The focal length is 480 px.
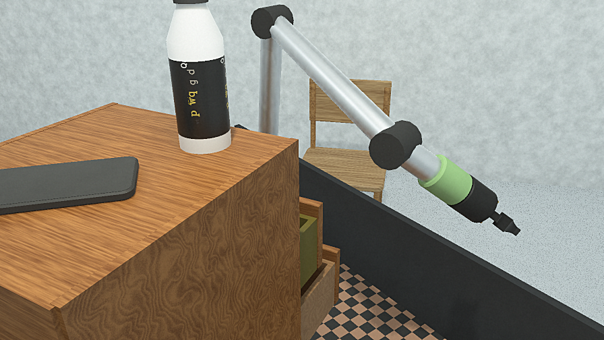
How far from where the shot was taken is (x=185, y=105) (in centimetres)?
43.5

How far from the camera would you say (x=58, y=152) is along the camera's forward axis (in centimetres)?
46.0

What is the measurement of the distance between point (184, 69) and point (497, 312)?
83.6cm

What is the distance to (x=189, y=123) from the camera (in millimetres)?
442

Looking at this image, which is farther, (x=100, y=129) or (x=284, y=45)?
(x=284, y=45)

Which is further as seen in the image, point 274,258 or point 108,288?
point 274,258

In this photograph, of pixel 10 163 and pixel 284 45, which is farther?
pixel 284 45

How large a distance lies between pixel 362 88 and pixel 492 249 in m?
1.104

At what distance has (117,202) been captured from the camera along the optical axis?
374 millimetres

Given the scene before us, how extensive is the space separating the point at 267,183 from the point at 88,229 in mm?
162

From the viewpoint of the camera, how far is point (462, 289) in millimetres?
1037

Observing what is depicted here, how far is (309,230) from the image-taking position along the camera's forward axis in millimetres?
592

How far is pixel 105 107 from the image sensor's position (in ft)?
1.896

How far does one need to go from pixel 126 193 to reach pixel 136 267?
80mm

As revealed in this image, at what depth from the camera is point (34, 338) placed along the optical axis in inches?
11.50

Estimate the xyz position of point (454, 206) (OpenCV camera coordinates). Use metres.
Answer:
(0.224, 0.053, 0.710)

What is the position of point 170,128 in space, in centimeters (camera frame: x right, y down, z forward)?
(-14.0, -4.4, 51.5)

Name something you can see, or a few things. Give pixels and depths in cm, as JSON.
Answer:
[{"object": "bottle", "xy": [198, 78], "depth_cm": 42.3}]
